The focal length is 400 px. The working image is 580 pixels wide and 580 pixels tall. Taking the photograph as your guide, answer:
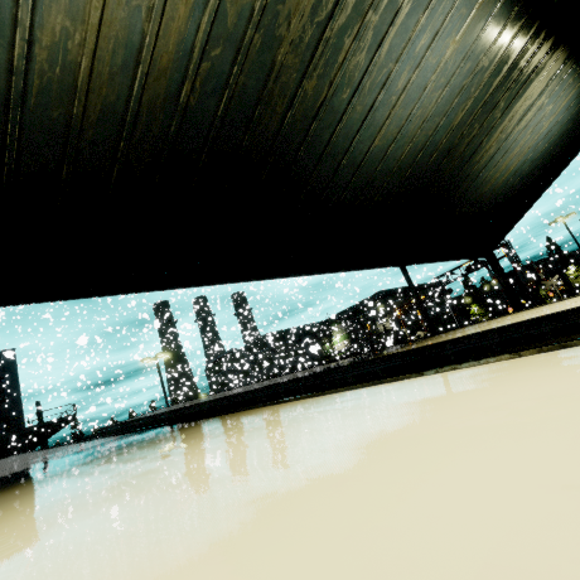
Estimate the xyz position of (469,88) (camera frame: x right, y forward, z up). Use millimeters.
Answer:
(3042, 6659, 3429)

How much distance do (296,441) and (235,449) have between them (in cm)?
35

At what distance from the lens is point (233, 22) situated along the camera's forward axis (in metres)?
3.69

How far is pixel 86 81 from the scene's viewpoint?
11.0ft

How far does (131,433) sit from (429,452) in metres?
4.88

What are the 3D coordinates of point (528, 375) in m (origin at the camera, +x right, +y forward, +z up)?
(0.79, 1.39, -0.28)

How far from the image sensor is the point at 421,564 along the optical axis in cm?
50

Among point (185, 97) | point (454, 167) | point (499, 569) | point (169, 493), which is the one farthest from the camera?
point (454, 167)

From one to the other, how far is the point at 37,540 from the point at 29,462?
5.30 m

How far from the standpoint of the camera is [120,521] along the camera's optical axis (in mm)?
1090

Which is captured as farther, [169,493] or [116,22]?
[116,22]

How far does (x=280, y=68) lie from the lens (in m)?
4.35

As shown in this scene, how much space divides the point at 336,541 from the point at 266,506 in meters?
0.28

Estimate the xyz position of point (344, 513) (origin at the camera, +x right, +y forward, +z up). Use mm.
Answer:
(90, 710, -369)

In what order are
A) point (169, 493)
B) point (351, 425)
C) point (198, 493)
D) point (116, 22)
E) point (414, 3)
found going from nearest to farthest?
point (198, 493) < point (169, 493) < point (351, 425) < point (116, 22) < point (414, 3)

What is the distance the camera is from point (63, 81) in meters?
3.26

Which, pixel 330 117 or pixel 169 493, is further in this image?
pixel 330 117

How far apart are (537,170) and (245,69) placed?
407 inches

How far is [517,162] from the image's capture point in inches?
394

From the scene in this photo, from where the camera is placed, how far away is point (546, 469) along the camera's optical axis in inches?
25.5

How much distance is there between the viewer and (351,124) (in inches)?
222

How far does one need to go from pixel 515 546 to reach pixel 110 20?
4.05 m

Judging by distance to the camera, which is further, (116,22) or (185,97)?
(185,97)
